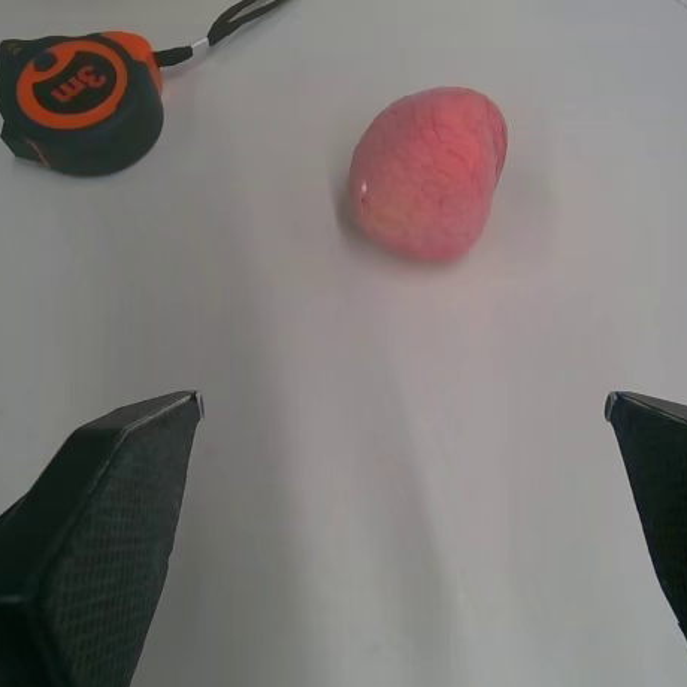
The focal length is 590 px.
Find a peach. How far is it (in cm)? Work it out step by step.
Position in the image: (427, 172)
Opposite edges: (399, 256), (450, 87)
Size in pixels = sqrt((450 - 399)^2 + (256 - 87)^2) = 177 px
Actual size ≈ 6.2 cm
Distance = focal length * actual size / size in pixels = 590 * 6.2 / 177 = 20.7 cm
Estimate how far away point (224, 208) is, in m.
0.250
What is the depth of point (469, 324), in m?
0.229
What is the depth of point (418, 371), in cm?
22.3
